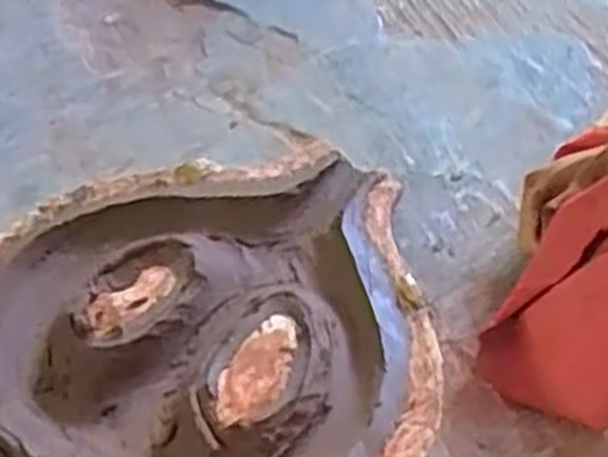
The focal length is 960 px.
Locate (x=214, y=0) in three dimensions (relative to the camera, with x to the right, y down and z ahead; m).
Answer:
(-0.069, -0.176, 0.759)

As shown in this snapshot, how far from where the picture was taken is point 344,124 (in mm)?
672

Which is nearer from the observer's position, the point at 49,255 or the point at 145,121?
the point at 49,255

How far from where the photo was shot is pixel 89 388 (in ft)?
1.72

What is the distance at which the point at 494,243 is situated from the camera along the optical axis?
600 mm

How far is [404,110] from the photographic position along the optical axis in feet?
2.14

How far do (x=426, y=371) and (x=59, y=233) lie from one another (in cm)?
23.6

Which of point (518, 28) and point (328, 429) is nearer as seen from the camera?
point (328, 429)

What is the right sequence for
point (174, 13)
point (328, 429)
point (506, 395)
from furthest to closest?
1. point (174, 13)
2. point (506, 395)
3. point (328, 429)

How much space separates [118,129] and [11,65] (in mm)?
102

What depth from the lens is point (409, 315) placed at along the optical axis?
0.52m

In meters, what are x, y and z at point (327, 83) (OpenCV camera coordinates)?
(0.017, -0.104, 0.692)

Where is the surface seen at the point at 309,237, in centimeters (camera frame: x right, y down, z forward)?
(0.4, 0.5, 57.7)

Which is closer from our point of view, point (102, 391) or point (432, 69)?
point (102, 391)

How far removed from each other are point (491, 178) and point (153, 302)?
23.7 cm

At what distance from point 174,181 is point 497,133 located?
217 millimetres

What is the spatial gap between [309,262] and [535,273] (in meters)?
0.13

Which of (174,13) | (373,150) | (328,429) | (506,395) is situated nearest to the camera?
(328,429)

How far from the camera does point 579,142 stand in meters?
0.57

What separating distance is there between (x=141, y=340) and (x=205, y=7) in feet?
1.07

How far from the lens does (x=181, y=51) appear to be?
2.379ft

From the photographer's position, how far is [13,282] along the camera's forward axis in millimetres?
559

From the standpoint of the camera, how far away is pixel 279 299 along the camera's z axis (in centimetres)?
53.1
